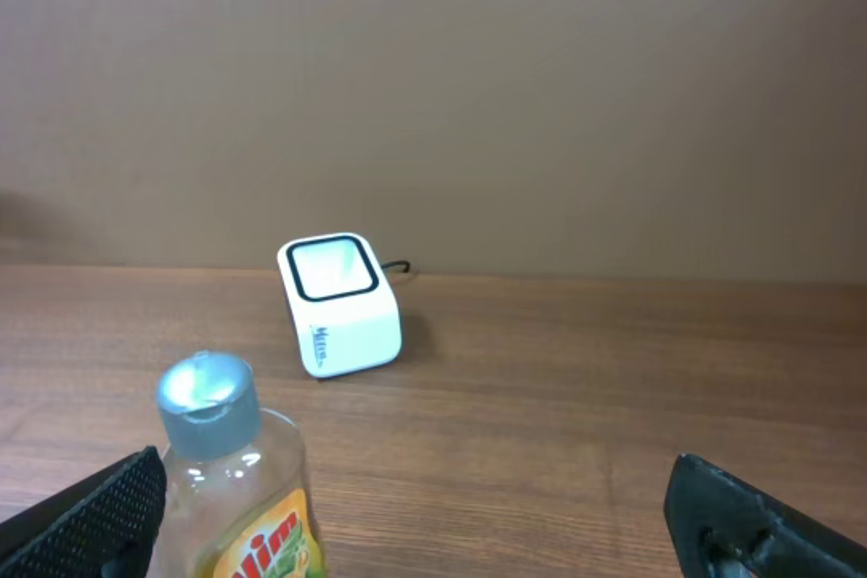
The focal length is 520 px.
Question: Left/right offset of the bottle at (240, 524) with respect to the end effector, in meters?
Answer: left: 0.061 m

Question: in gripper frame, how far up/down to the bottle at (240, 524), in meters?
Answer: down: 0.079 m

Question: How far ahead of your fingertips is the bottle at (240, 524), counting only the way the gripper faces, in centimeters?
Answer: 5.8 cm

